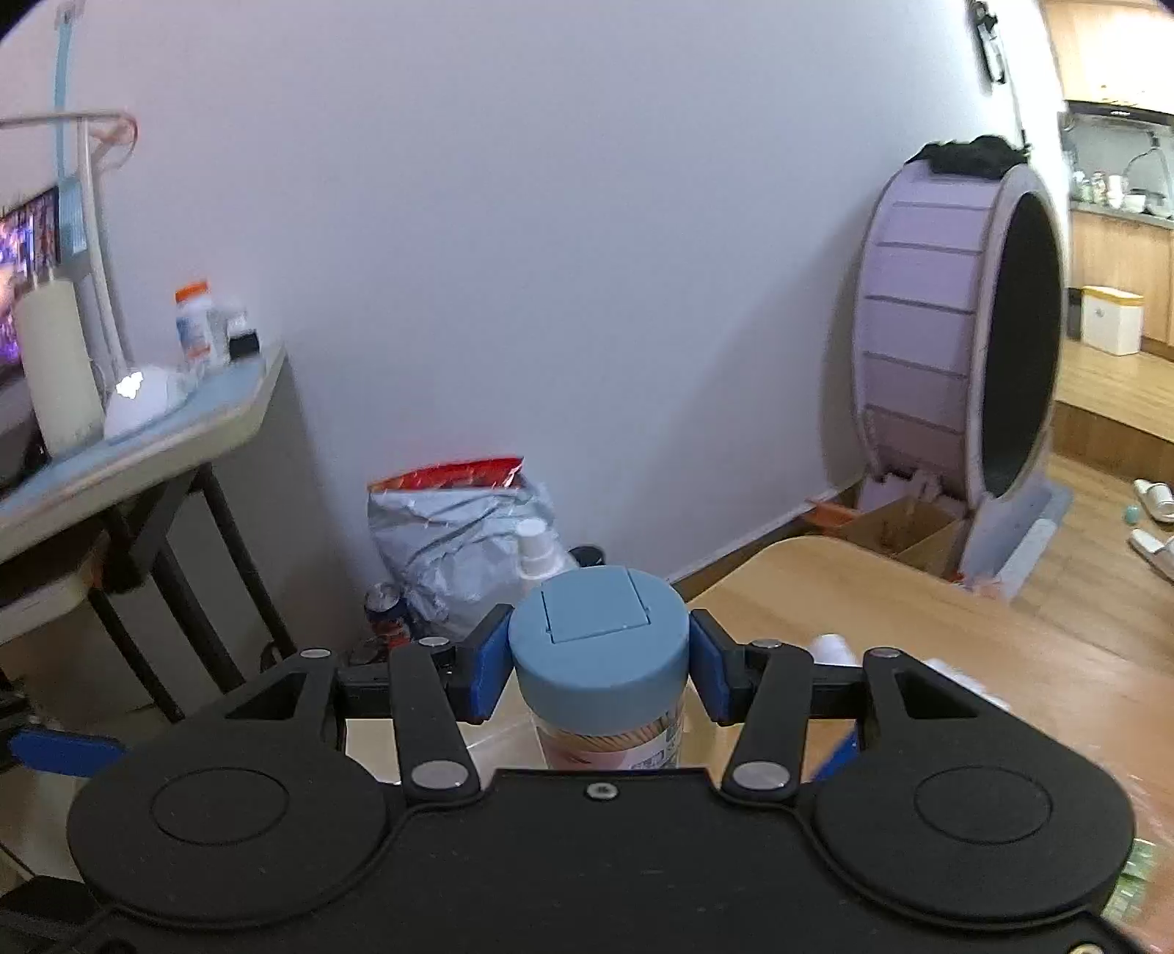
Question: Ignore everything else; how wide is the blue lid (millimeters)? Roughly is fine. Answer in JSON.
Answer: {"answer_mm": 39}

